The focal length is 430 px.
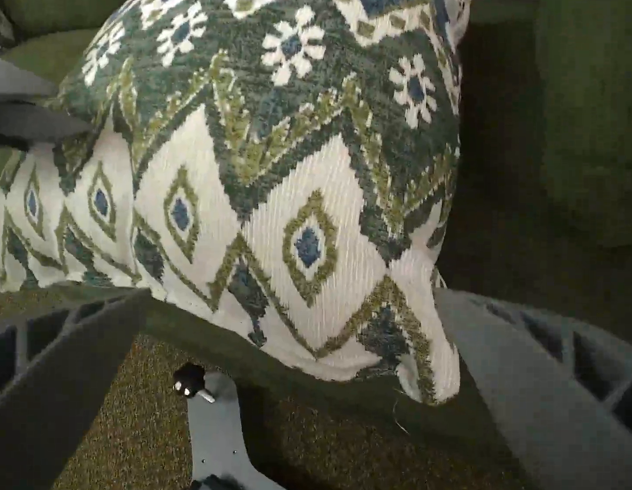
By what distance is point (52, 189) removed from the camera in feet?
0.964

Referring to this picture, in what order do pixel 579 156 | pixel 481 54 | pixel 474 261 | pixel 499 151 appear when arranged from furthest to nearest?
1. pixel 481 54
2. pixel 499 151
3. pixel 474 261
4. pixel 579 156

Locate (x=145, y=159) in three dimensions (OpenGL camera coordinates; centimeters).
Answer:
(-10.9, 5.2, -26.1)

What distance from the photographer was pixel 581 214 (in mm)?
265

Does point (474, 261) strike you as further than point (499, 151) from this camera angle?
No

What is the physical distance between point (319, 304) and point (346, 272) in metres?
0.024

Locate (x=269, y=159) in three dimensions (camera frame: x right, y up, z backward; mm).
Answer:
(-26, 47, -237)

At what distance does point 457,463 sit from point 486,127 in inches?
23.16

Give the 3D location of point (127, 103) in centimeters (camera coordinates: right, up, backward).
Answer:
(-12.7, 9.3, -26.9)

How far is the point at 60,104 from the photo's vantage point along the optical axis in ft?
1.015

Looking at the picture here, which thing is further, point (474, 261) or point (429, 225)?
point (474, 261)

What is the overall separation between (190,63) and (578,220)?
0.896 feet

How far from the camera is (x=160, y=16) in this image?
0.283m

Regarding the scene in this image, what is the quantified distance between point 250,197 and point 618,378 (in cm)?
19.6

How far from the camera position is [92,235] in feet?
0.965

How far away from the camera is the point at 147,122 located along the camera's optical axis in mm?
262

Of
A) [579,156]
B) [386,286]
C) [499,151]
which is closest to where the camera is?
[386,286]

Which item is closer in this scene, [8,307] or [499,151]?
[499,151]

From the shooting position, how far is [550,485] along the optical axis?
7.3 centimetres

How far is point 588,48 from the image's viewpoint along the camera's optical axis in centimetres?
27.7

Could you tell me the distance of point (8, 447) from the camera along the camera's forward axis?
6.5 cm

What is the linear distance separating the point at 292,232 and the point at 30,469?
0.569 ft

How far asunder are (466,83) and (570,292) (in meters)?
0.265
